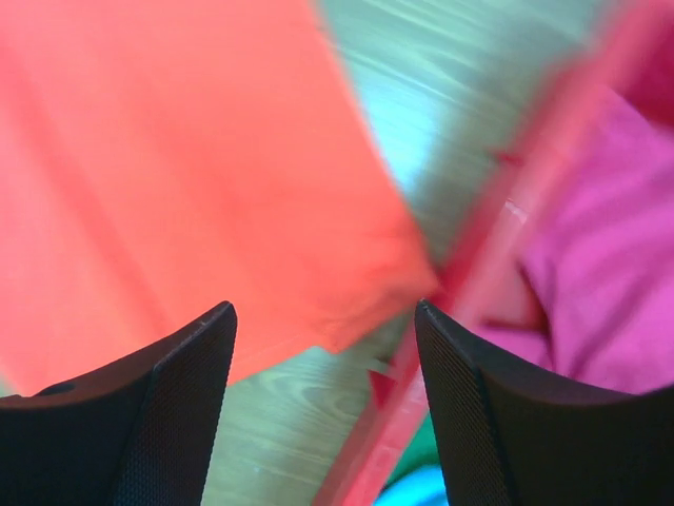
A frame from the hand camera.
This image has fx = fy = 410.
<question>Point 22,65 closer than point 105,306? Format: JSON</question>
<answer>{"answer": true}</answer>
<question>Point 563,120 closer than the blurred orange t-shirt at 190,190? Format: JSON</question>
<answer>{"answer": true}</answer>
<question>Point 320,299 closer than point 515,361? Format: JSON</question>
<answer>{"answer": false}</answer>
